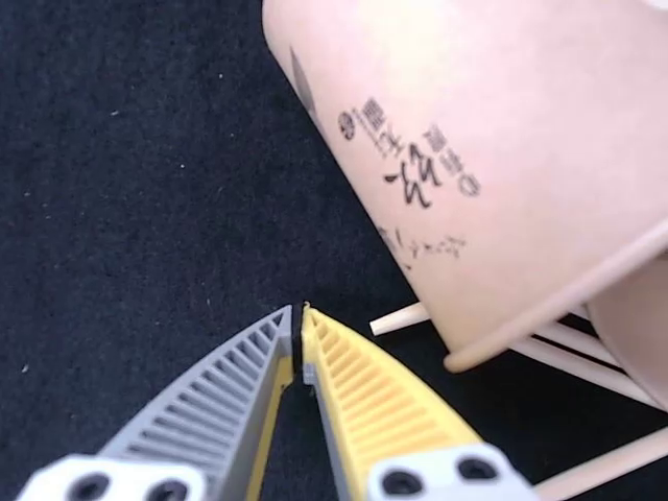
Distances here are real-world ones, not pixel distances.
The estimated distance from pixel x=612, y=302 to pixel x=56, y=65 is 16.7 centimeters.
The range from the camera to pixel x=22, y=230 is 13.1 centimeters.
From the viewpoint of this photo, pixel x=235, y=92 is 13.4 centimeters away.
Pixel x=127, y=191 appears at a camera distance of 13.2 centimeters.
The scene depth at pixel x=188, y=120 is 13.3 centimeters.
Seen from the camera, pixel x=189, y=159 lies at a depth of 13.3 centimeters.
